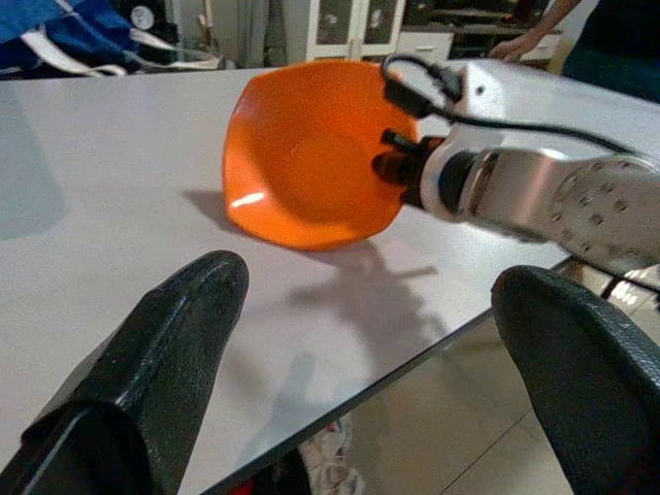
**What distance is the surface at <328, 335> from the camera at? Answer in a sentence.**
I'd estimate 28.8 centimetres.

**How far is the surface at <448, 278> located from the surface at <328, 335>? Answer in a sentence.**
That's roughly 12.2 centimetres.

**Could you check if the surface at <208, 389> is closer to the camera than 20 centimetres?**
Yes

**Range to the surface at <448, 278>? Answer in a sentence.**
Its depth is about 35.1 centimetres.

